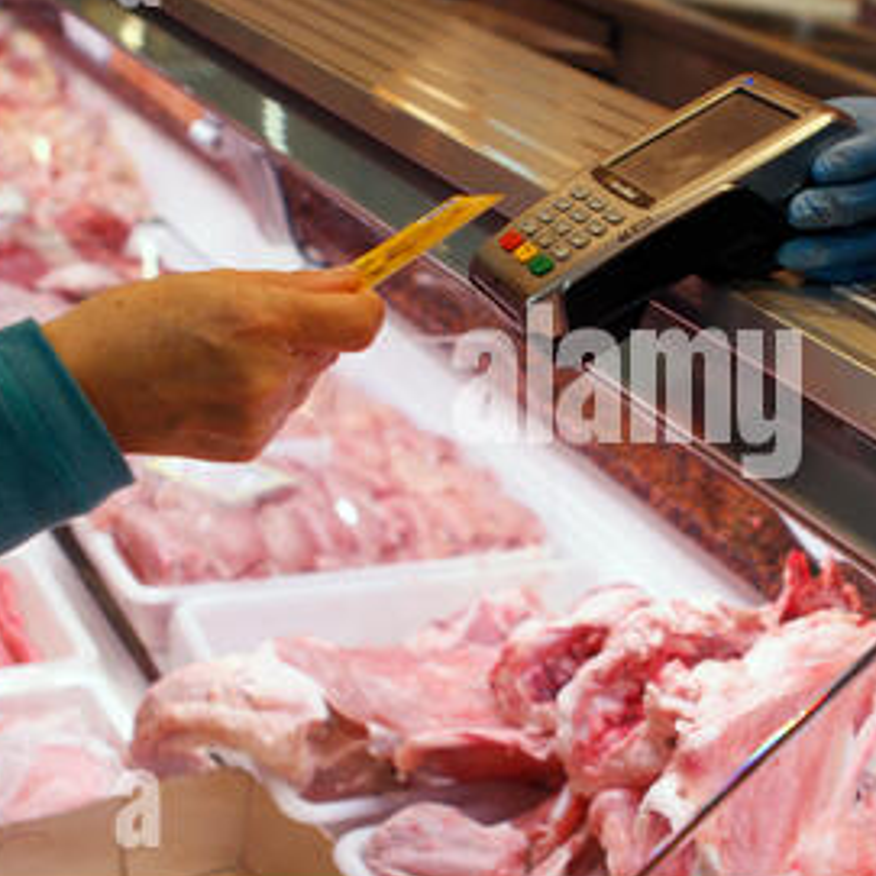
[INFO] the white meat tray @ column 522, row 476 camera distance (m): 1.4
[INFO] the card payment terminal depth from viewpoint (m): 0.9
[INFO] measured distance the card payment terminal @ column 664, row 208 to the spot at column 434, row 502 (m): 0.5
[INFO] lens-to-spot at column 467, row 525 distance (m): 1.4
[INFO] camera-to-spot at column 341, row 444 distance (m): 1.4
